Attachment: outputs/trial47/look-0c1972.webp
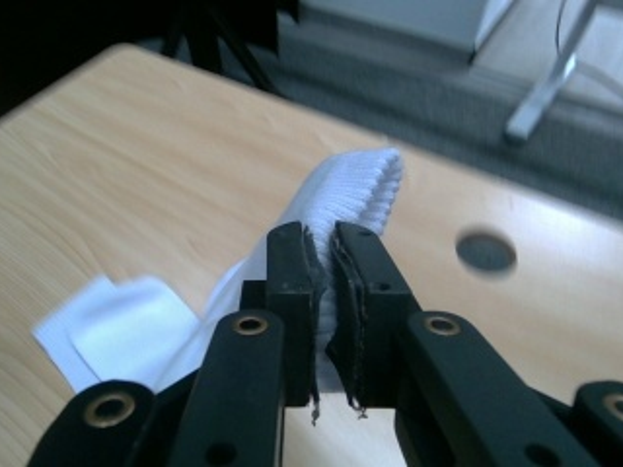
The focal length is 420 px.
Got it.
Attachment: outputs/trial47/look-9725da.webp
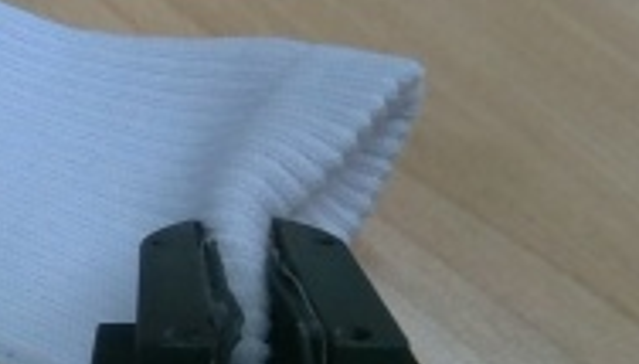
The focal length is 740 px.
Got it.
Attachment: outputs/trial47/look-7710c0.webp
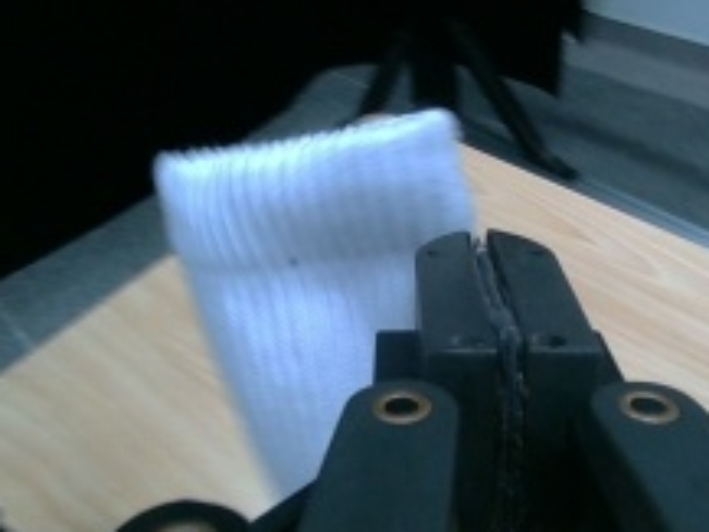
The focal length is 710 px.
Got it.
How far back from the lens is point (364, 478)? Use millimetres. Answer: I'd estimate 61 millimetres.
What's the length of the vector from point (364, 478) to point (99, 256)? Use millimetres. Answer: They're about 1551 millimetres apart.
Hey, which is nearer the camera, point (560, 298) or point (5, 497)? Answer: Point (560, 298) is closer.
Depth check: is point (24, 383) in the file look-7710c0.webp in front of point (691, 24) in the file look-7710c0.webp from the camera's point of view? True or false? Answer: True.
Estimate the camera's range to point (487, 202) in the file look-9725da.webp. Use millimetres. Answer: Around 156 millimetres.
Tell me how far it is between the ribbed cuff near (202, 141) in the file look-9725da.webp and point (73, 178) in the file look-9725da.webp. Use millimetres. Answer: Looks like 23 millimetres.
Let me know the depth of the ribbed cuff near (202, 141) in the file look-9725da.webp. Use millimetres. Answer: Estimated at 122 millimetres.
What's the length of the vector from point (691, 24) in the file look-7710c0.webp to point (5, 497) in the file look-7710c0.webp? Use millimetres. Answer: Estimated: 1766 millimetres.
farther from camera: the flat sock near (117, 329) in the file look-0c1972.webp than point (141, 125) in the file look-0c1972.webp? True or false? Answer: False.
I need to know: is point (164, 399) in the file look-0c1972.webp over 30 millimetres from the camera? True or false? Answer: True.
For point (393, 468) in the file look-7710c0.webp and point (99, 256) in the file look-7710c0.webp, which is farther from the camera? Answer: Farther: point (99, 256) in the file look-7710c0.webp
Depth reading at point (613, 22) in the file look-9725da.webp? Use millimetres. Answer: Point (613, 22) in the file look-9725da.webp sits about 179 millimetres away.
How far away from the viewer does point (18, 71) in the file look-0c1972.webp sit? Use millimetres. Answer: It's roughly 1071 millimetres from the lens.
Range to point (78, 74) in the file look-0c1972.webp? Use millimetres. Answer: Estimated at 532 millimetres.
